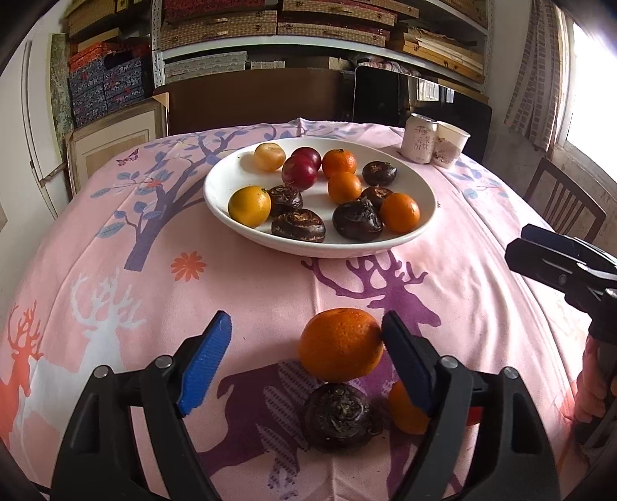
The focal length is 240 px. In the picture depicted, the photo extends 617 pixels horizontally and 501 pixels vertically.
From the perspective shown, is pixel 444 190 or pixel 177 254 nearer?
pixel 177 254

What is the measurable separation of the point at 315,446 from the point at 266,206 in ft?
0.593

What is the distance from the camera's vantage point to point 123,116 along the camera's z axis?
0.717 metres

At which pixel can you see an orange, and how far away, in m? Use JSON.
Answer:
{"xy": [341, 345], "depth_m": 0.105}

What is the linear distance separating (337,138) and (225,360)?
0.445 m

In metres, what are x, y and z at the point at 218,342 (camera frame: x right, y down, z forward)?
(-0.039, 0.040, 0.097)

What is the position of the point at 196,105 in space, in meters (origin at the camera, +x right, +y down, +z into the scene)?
(-0.493, -0.680, 0.840)

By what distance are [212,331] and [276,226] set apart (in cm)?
10.9

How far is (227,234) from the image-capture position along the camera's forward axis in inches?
8.54

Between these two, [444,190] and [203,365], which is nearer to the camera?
[203,365]

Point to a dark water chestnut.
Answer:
[338, 418]

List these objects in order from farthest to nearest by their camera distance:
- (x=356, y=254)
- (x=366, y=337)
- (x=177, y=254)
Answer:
(x=177, y=254), (x=356, y=254), (x=366, y=337)

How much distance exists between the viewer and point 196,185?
28.3 centimetres

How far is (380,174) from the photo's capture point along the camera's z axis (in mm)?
279

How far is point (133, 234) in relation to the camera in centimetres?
21.1

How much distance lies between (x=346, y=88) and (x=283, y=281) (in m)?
1.120

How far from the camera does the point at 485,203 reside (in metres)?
0.302

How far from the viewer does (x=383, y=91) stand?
0.870 m

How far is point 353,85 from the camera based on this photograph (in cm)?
89.8

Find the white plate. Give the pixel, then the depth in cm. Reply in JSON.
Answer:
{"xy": [426, 216], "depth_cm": 20.4}
